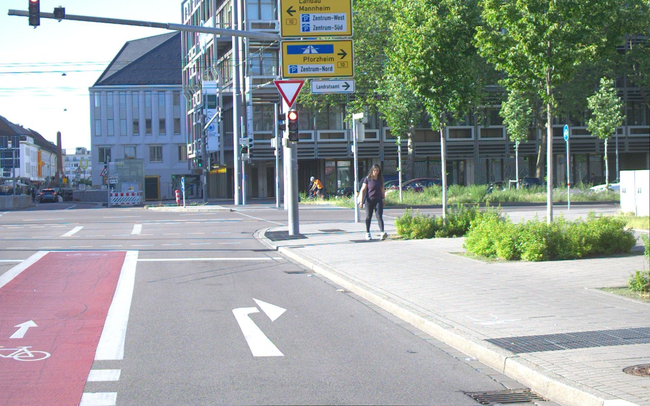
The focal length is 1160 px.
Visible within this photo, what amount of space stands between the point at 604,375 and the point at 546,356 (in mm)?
1021

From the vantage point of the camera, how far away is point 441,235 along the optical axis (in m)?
25.9

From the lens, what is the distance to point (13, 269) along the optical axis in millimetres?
20036

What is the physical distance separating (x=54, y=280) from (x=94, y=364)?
840cm

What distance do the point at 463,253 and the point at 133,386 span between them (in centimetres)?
1316

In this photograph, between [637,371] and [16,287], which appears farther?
[16,287]

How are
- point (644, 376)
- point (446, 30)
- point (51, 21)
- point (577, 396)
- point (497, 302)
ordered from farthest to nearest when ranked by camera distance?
point (51, 21)
point (446, 30)
point (497, 302)
point (644, 376)
point (577, 396)

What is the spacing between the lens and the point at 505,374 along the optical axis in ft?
30.6

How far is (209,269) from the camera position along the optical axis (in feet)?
66.1

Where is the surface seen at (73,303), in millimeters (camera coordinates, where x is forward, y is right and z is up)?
(14676, -3152, -1319)

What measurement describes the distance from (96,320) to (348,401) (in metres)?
5.33

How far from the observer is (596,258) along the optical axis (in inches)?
742

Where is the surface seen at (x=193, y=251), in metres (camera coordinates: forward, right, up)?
(25.33, -2.81, -1.14)

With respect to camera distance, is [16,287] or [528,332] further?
[16,287]

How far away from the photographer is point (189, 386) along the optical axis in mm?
8762

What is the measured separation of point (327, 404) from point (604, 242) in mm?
11746

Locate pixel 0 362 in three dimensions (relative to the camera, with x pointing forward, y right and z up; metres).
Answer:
(9.94, -2.76, -1.39)

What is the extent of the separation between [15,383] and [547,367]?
4070 mm

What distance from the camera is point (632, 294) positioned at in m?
13.9

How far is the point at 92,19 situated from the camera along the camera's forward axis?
28.8 m

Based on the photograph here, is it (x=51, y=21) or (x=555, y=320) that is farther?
(x=51, y=21)

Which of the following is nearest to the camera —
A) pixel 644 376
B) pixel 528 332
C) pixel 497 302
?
pixel 644 376

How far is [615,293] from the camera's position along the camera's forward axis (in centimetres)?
1392
